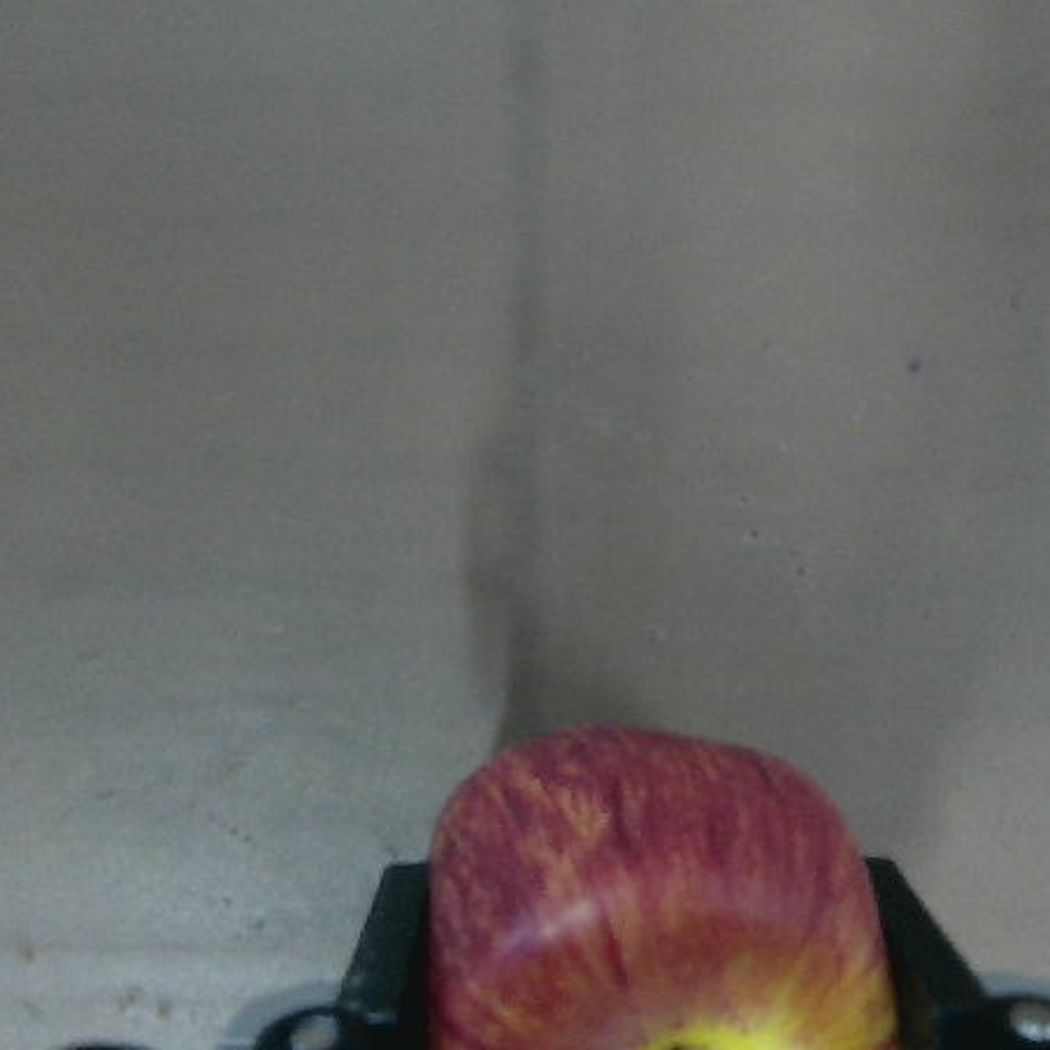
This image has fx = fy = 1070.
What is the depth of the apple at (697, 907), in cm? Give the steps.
True size ≈ 5.4 cm
Edge pixels: (430, 907), (874, 907)
Size in pixels = 874 − 430 = 444 px
Depth = focal length × true size ÷ size in pixels = 1070 × 5.4 ÷ 444 = 13.0 cm
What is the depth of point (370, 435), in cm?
17.1
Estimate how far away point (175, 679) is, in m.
0.17
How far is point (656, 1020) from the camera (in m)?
0.12
